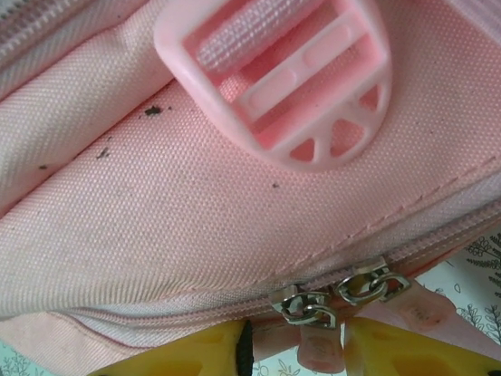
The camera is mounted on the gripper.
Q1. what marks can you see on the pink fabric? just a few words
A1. small dark smudges and specks

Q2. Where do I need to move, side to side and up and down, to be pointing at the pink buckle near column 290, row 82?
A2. Left by 0.2 cm and up by 6.5 cm.

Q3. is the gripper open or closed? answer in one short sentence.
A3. the gripper is open, with a gap between its yellow fingers.

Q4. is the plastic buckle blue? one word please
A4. no

